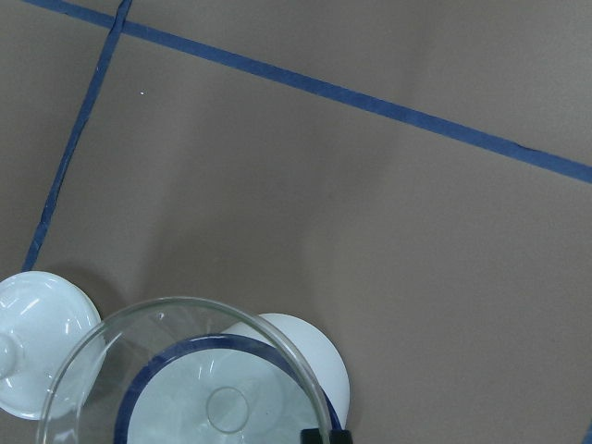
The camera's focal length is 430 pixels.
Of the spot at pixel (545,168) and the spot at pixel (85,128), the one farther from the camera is the spot at pixel (85,128).
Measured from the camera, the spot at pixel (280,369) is 8 inches away.
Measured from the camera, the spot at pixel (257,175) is 12 inches away.
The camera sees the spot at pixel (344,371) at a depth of 11 inches.
